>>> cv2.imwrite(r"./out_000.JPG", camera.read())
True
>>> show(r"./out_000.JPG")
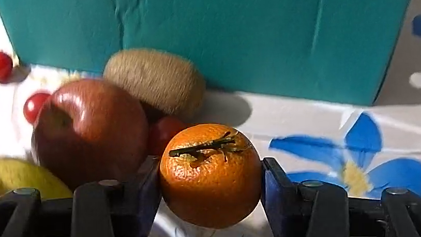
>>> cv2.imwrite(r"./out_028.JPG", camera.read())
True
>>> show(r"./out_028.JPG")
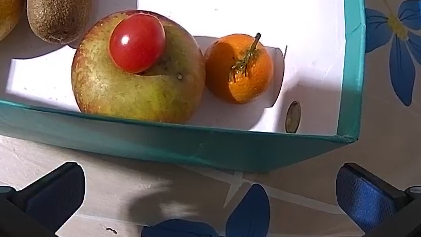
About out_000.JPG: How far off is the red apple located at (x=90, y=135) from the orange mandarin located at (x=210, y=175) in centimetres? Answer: It's about 9.6 cm.
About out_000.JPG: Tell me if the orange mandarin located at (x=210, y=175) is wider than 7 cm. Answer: No
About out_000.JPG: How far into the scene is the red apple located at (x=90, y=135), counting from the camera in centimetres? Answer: It's roughly 18.7 cm from the lens.
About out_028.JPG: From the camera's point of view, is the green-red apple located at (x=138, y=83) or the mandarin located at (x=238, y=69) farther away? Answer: The mandarin is the more distant one.
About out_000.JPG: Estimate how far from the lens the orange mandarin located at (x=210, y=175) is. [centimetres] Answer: Approximately 11.3 cm.
